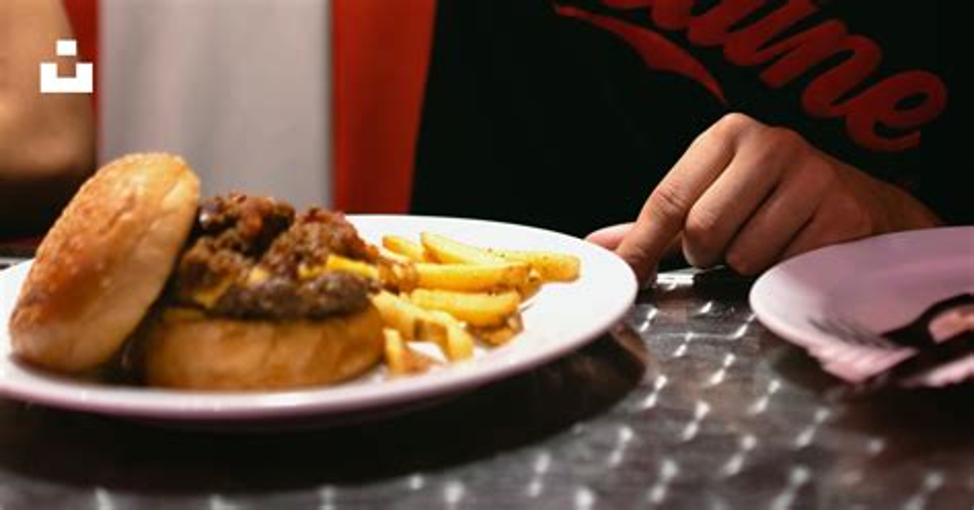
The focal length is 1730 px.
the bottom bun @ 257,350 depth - 71 centimetres
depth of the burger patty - 73 centimetres
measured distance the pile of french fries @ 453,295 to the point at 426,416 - 10 centimetres
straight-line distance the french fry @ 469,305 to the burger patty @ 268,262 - 10 centimetres
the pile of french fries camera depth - 81 centimetres
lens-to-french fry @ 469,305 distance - 79 centimetres
